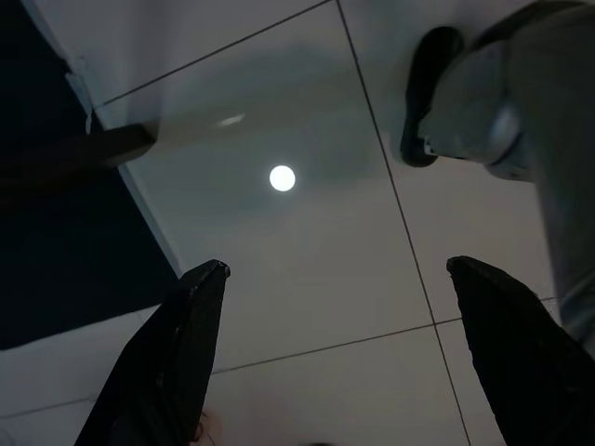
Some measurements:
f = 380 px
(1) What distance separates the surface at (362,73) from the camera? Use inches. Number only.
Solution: 22.3
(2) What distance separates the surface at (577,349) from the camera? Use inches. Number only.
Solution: 2.7
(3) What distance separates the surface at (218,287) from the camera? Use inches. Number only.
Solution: 4.0
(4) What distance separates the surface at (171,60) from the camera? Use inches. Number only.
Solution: 22.8
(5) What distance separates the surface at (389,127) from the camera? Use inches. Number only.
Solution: 23.2
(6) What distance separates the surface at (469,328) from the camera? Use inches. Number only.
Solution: 3.9
